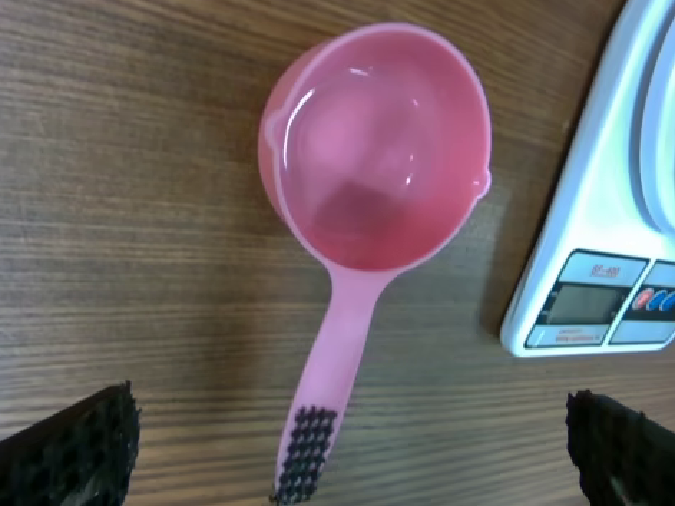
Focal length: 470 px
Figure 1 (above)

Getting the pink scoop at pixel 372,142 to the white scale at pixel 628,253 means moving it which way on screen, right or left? right
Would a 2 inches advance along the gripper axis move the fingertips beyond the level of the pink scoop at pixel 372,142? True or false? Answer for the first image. false
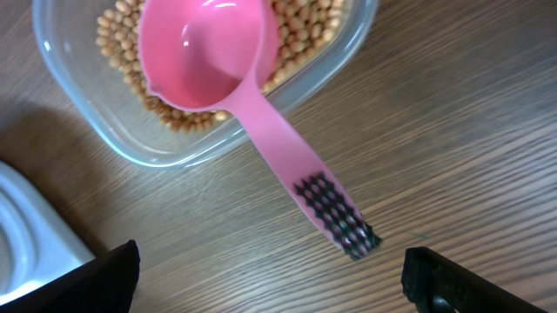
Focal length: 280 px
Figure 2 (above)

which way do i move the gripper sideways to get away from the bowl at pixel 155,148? right
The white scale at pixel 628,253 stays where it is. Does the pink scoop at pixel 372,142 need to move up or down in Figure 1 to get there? down
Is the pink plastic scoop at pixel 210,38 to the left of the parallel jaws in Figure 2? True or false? true
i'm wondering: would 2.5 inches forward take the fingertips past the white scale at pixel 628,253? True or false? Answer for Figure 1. false
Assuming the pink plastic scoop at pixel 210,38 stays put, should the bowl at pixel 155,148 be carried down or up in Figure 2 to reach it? up
